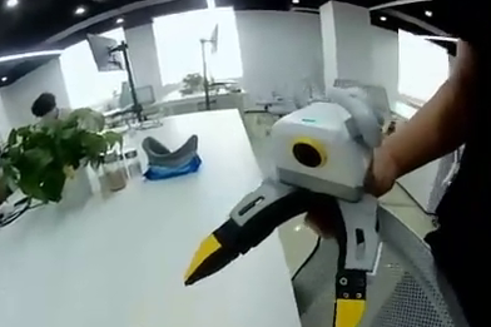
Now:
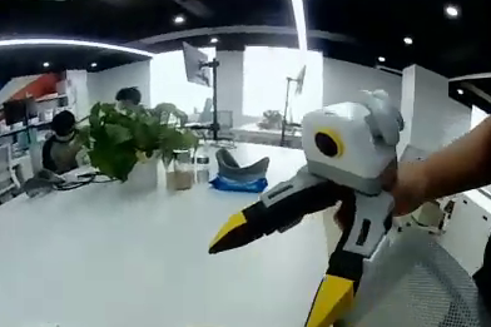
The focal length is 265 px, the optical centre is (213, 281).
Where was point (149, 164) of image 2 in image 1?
[79, 176]
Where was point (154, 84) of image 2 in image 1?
[68, 79]
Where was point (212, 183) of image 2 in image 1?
[145, 175]
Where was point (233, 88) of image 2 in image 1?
[148, 62]
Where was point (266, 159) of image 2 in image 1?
[194, 137]
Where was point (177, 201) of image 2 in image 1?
[115, 203]
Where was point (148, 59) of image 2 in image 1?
[56, 57]
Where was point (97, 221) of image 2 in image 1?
[45, 252]
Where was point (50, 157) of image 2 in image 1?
out of view
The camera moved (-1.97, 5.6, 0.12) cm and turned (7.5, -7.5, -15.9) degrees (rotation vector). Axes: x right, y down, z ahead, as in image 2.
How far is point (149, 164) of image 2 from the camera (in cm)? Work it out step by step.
Same point in image 1: (79, 176)
Lens distortion: too large to triangulate
Depth ≈ 76.6 cm
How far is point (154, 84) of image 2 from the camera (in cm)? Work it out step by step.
Same point in image 1: (68, 79)
Lens distortion: too large to triangulate
Depth ≈ 470.3 cm
